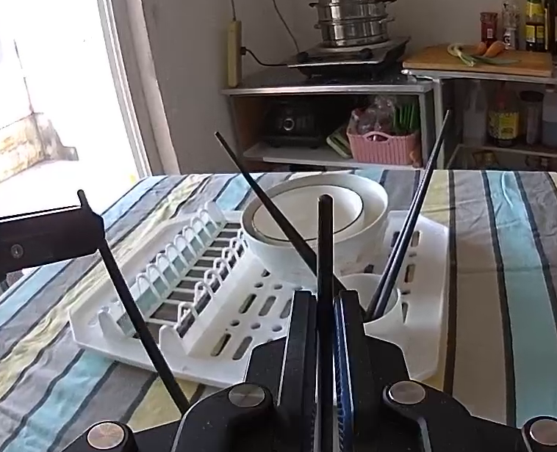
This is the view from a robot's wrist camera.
Operator: What is the distance between the camera and the spot at pixel (86, 8)? Tell me briefly.
Robot: 4.1 ft from the camera.
Operator: Distance between the spot at pixel (530, 1) and the spot at pixel (478, 23) please
Tell me briefly.
Robot: Looks like 0.7 ft.
Operator: Estimate the distance from the camera to the spot at pixel (478, 194). Answer in a sentence.
Robot: It's roughly 1.9 ft from the lens.
Operator: Between the spot at pixel (478, 194) and the spot at pixel (215, 160), how far is it? Tell me briefly.
Robot: Approximately 3.7 ft.
Operator: Need to know the nearer one: the spot at pixel (411, 398) or the spot at pixel (215, 160). Answer in a sentence.
Robot: The spot at pixel (411, 398) is nearer the lens.
Operator: I want to know how far the spot at pixel (86, 8) is from the spot at pixel (71, 93). Answer in a sentence.
Robot: My estimate is 5.8 ft.
